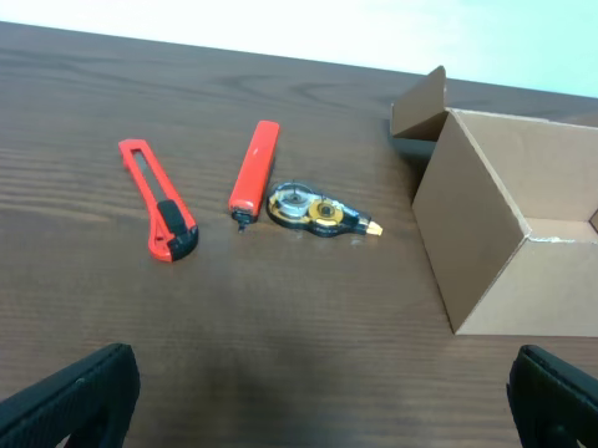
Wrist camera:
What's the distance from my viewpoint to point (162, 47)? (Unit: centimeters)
54.4 centimeters

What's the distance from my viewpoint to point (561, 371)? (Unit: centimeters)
7.5 centimeters

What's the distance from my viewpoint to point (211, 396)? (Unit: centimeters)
22.6 centimeters

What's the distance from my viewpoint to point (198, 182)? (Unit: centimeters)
35.6 centimeters

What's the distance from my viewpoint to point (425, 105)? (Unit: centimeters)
33.2 centimeters

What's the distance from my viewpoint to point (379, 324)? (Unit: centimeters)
27.3 centimeters

